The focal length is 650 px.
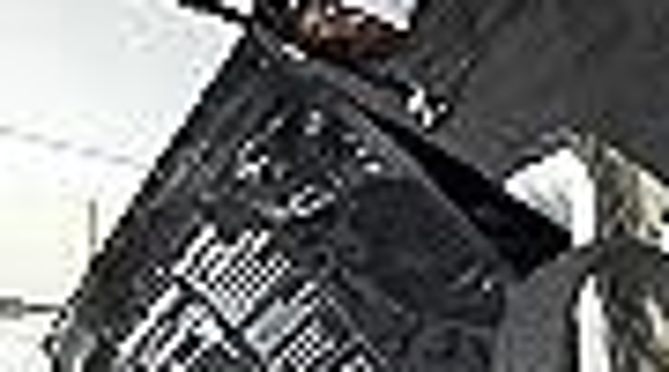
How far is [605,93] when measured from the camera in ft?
3.540

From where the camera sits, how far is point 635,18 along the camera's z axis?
1.060m

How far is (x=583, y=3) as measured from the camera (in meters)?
1.172

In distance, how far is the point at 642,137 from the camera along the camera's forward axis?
39.20 inches

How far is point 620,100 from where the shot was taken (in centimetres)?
105.1

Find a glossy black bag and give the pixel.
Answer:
(286, 256)

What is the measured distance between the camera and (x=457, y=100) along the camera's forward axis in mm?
1443

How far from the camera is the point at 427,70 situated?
5.094 ft

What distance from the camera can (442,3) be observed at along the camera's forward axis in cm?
155.9
